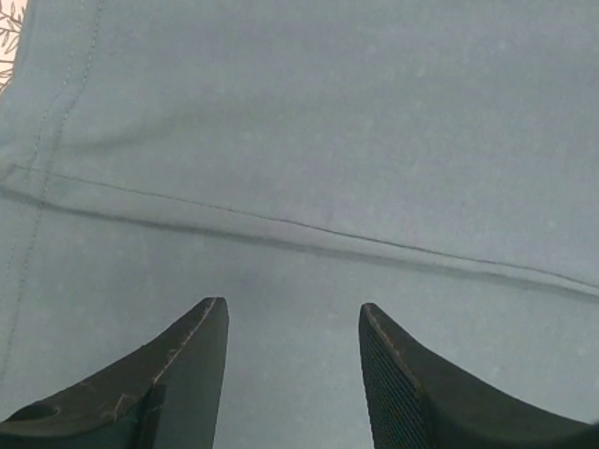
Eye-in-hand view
What distance is there between the spot at (67, 423) and the spot at (292, 300)?
1: 7.7 cm
2: 15.3 cm
3: 30.4 cm
4: 3.9 cm
2
depth from camera for the spot at (567, 96)
1: 36.5 cm
2: 12.4 cm
3: 21.3 cm
4: 62.7 cm
3
depth from camera for the spot at (341, 266)
1: 34.6 cm
2: 21.6 cm
3: 88.5 cm
4: 55.4 cm
2
distance camera the spot at (67, 423)
1: 3.5 cm
2: 6.7 cm
2
